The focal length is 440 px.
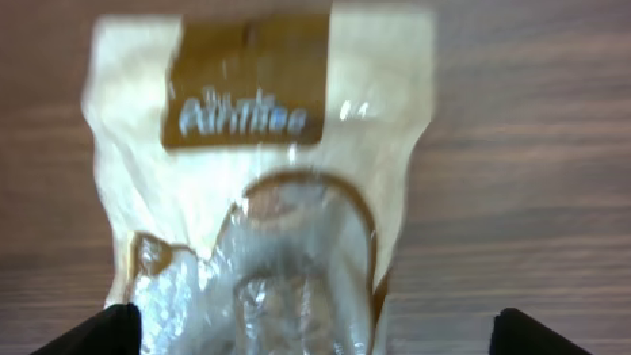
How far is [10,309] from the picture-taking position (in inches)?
9.48

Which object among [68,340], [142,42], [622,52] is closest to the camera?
[68,340]

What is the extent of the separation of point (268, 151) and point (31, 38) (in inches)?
5.69

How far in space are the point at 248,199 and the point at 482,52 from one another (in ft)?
0.380

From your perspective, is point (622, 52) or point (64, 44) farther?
point (64, 44)

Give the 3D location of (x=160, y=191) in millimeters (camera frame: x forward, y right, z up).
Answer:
(194, -68, -6)

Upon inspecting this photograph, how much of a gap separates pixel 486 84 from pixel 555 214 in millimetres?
62

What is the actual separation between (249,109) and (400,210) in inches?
3.11

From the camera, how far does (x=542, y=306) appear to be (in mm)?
190

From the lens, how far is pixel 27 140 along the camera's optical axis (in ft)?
0.744

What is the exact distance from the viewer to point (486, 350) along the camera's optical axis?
0.197m

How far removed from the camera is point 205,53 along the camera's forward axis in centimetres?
19.5

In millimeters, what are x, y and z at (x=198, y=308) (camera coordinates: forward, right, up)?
(195, -52, -58)

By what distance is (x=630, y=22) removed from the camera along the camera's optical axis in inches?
6.75

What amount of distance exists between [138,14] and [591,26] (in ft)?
0.656

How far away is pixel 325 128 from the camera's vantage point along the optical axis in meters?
0.178

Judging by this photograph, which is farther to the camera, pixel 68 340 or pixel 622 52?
pixel 622 52

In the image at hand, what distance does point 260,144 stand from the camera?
7.04 inches

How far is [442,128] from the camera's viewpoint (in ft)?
0.621

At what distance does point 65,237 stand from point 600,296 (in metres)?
0.256

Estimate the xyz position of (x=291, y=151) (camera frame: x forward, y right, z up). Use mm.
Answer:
(178, -9, 11)

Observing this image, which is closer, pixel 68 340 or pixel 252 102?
pixel 68 340

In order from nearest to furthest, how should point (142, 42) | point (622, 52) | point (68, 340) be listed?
point (68, 340)
point (622, 52)
point (142, 42)
